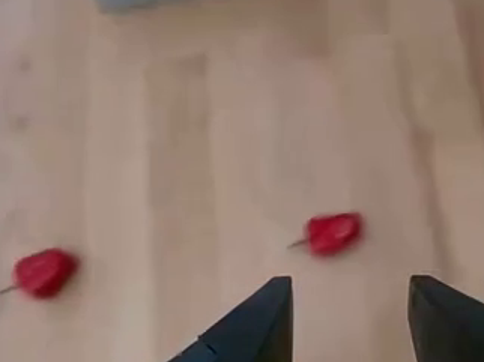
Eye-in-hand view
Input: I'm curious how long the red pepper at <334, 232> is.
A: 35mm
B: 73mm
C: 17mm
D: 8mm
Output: A: 35mm
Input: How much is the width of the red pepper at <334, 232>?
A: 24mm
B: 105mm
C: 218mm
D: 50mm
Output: A: 24mm
